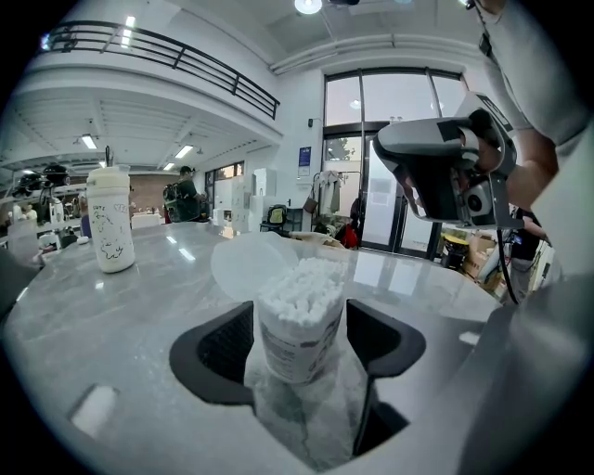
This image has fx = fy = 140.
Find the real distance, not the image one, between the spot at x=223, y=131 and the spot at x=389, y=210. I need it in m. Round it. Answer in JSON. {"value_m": 4.23}
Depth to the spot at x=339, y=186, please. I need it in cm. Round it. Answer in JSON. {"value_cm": 255}
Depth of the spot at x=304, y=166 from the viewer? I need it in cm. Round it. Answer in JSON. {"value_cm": 307}
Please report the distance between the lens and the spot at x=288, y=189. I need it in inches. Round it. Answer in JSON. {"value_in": 133}
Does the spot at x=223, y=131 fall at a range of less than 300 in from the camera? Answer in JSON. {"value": true}
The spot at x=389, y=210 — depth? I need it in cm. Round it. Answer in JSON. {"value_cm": 258}
